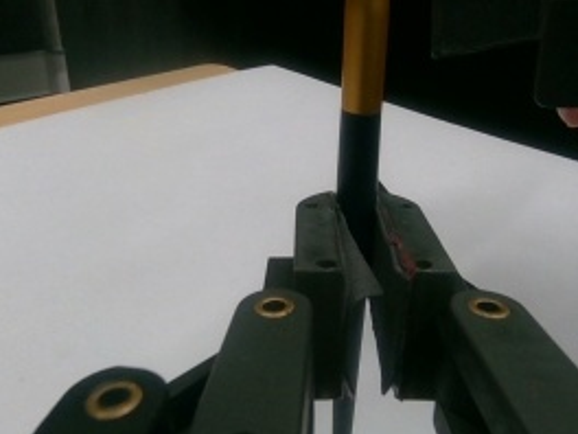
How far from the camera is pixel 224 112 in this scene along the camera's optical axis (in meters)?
0.46

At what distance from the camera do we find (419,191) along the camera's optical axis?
0.36 metres

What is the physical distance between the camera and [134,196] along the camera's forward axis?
31.3 centimetres

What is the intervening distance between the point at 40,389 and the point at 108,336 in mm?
33

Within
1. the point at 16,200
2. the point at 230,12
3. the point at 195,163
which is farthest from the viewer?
the point at 230,12

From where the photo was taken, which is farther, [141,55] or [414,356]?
[141,55]

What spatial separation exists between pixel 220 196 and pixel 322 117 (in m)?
0.19

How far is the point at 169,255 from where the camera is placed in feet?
0.87

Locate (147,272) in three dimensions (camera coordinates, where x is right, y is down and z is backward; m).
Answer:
(-0.074, 0.029, -0.251)

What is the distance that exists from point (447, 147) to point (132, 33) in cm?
191.3

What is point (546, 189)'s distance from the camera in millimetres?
382

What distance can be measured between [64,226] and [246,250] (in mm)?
107

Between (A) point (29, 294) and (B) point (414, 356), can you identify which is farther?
(A) point (29, 294)

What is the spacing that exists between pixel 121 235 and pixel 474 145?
334 millimetres

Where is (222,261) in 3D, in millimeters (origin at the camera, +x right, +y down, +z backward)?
(-37, 25, -264)

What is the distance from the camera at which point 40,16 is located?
5.044 feet

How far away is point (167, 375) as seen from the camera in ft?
0.65

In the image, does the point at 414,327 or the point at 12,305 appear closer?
the point at 414,327

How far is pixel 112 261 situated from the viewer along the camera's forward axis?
0.26m

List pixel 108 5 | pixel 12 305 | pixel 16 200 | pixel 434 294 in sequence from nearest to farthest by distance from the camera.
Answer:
pixel 434 294, pixel 12 305, pixel 16 200, pixel 108 5

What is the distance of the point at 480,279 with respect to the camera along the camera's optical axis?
27.1 cm

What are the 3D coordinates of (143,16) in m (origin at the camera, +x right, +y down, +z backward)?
(-0.625, -0.863, -2.042)

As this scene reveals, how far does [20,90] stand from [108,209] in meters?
1.57
